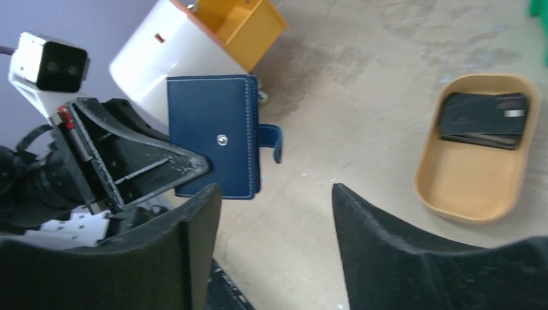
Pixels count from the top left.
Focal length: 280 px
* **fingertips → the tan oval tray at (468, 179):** 31.5 cm
